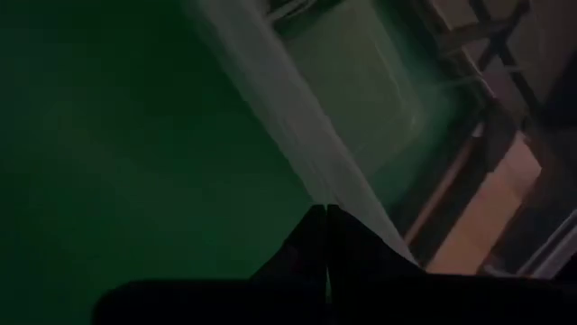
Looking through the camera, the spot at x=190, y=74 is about 8.6 inches away.
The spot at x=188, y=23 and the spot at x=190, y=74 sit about 1.4 inches from each other.
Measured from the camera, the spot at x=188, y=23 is 8.3 inches away.
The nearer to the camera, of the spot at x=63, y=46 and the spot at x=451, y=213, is the spot at x=63, y=46.
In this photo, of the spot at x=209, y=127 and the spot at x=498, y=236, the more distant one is the spot at x=498, y=236.
